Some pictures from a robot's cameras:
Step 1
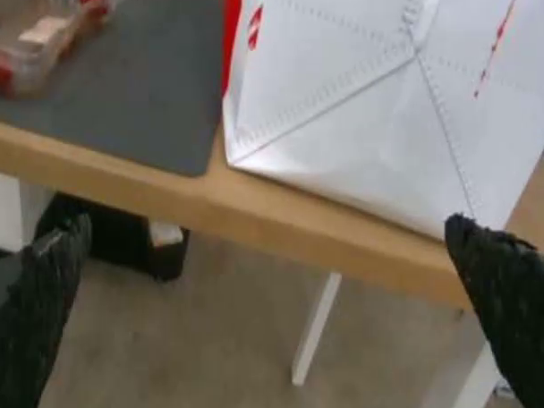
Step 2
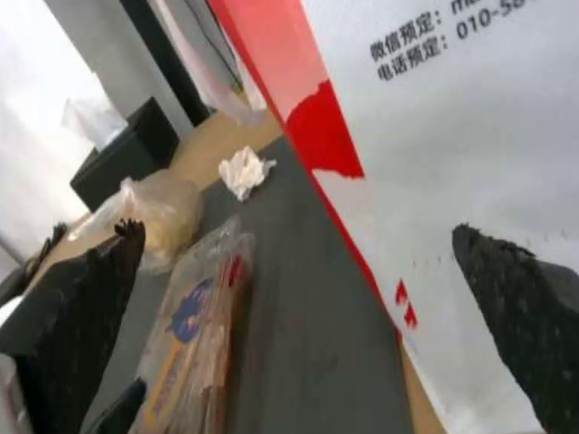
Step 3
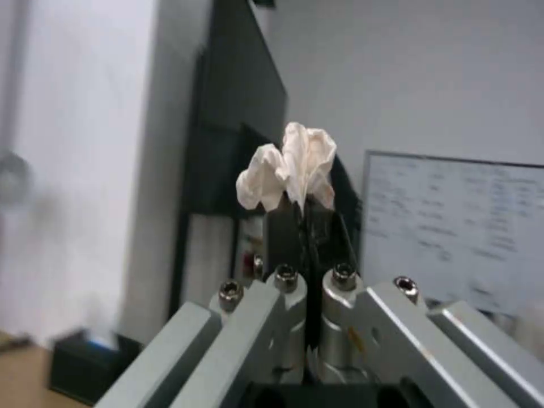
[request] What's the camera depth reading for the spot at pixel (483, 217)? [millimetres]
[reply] 2342
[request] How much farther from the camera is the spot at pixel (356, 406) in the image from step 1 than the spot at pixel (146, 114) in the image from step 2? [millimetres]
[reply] 520
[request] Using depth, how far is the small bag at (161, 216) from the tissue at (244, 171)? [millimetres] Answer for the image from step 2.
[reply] 117
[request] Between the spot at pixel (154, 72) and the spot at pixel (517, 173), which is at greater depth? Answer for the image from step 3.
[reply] spot at pixel (517, 173)
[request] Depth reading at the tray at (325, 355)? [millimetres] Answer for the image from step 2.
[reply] 274
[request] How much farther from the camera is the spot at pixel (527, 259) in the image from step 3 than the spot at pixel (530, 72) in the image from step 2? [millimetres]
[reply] 2184
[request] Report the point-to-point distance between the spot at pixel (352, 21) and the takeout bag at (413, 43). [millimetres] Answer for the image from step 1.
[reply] 38
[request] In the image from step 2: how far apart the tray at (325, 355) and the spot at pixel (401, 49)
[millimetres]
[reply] 194
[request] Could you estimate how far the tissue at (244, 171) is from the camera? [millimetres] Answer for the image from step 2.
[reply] 487
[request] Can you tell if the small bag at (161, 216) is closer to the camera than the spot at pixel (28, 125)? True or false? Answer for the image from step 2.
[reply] True.
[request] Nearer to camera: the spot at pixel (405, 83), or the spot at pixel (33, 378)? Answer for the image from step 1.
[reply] spot at pixel (33, 378)
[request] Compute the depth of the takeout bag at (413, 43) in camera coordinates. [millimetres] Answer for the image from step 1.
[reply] 276
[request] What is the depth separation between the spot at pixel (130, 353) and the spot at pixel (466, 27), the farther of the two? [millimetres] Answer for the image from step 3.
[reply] 1695
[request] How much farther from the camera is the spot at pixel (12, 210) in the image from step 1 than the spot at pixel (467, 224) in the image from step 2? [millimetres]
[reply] 1030
